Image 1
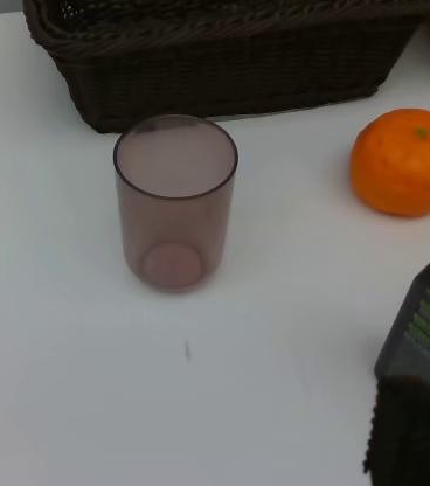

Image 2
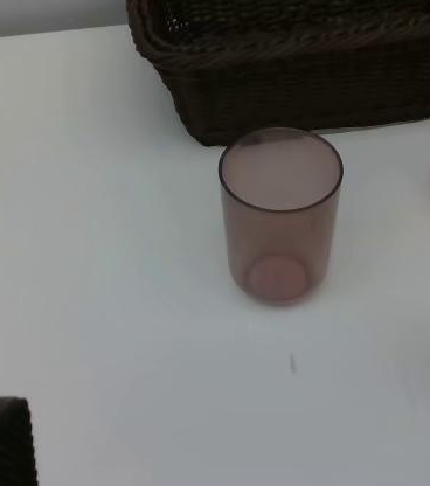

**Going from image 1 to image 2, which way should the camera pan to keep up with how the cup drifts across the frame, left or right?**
right

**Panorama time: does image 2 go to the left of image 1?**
yes

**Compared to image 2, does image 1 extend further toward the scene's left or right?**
right

